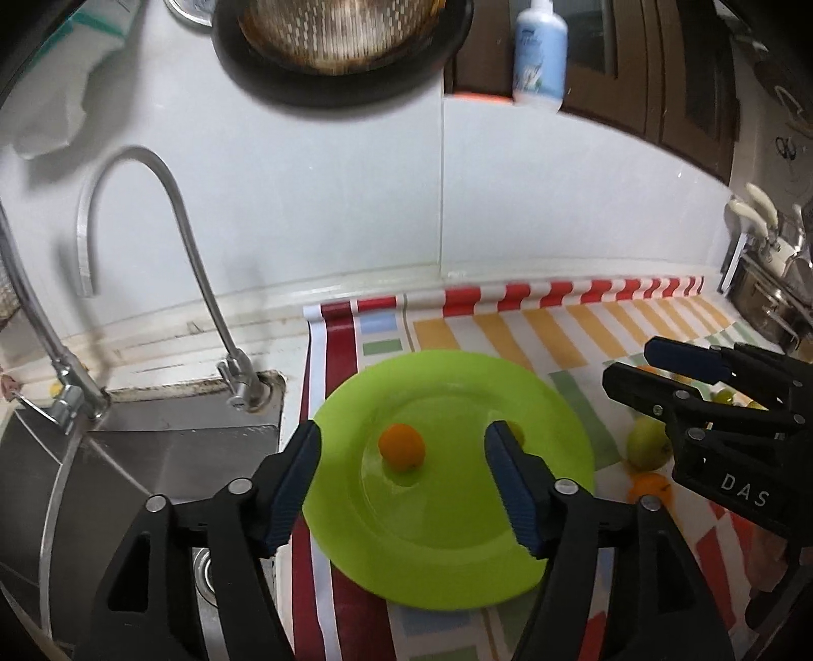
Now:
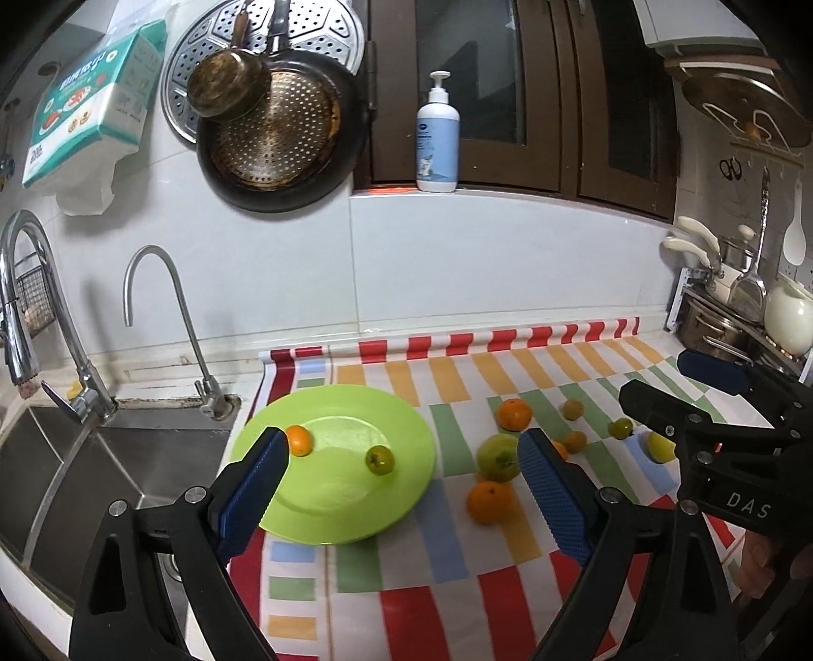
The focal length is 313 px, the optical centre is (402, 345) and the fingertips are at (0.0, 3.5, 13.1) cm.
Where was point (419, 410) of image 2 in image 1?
[543, 380]
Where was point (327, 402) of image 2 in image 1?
[424, 377]
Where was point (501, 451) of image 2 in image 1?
[664, 438]
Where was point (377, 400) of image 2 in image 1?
[493, 370]
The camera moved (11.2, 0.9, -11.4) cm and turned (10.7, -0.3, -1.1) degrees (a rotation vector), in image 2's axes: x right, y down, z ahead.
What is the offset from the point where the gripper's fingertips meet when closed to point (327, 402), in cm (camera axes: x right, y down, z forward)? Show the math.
Match in image 1: (424, 377)
Lens distortion: small
With the camera's turn undone = (424, 377) rotated by (-10.7, 0.3, 1.1) degrees = (425, 438)
Disparity in x = 425 - 327 = 98 px
Pixels from centre = 425 - 402 = 23 px
Depth = (focal length * move right - pixels from centre * move ahead) / disparity = (313 * 11.2 - 23 * (-11.4)) / 98 = (3505.6 - (-262.2)) / 98 = 3767.8 / 98 = 38.4 cm
Right of the camera ≈ -9.5 cm
Down from the camera ≈ 7.3 cm
Offset = (right, down, depth) - fingertips = (-9.5, 7.3, 38.4) - (0.0, 3.5, 13.1) = (-9.5, 3.8, 25.3) cm
Between the fingers? no
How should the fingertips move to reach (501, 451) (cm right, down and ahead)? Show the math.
Match in image 1: (664, 438)
Lens distortion: too large to triangulate
Depth ≈ 27.1 cm
Right of the camera ≈ 9.2 cm
Down from the camera ≈ 9.9 cm
Offset = (right, down, depth) - fingertips = (9.2, 9.9, 27.1) - (0.0, 3.5, 13.1) = (9.2, 6.4, 14.0) cm
Between the fingers? no
